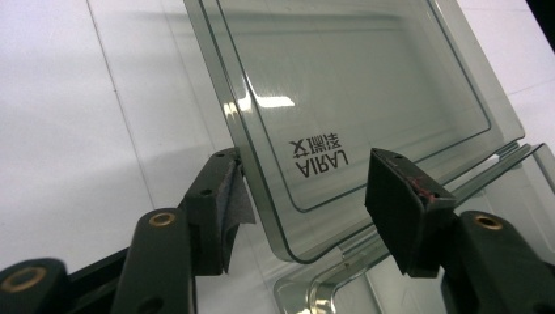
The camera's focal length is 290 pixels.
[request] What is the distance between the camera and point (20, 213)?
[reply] 8.8 cm
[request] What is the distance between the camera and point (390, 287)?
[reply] 14.1 cm
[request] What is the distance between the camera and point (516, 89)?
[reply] 28.8 cm
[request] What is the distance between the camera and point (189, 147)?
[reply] 12.0 cm
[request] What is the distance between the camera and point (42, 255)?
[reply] 8.7 cm
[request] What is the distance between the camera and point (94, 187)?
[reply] 10.0 cm
